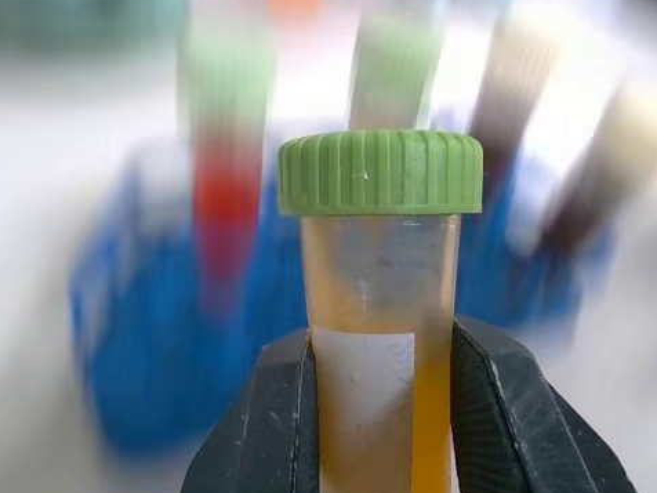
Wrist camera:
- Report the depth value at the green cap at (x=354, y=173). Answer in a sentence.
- The estimated depth of the green cap at (x=354, y=173) from the camera is 7.7 cm.
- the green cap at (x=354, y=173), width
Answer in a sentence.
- Edge to edge, the green cap at (x=354, y=173) spans 1.2 cm.
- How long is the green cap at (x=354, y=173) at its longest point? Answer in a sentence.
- Taking its longest dimension, the green cap at (x=354, y=173) measures about 3.1 cm.
